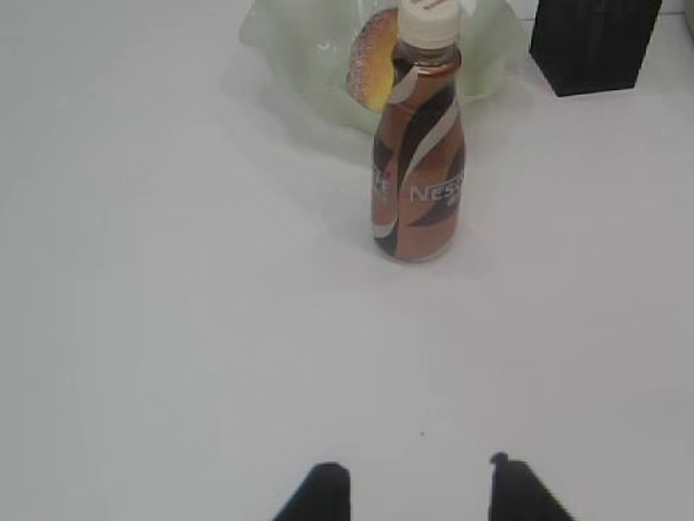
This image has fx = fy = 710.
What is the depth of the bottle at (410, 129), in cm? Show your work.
Actual size ≈ 4.8 cm
Edges: (379, 129), (462, 131)
Size in the image = √((462 - 379)² + (131 - 129)²) = 83 px
Distance from the camera = focal length × actual size / size in the image = 710 × 4.8 / 83 = 41.1 cm
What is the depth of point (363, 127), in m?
0.56
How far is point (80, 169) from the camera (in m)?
0.52
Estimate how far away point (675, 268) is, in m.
0.49
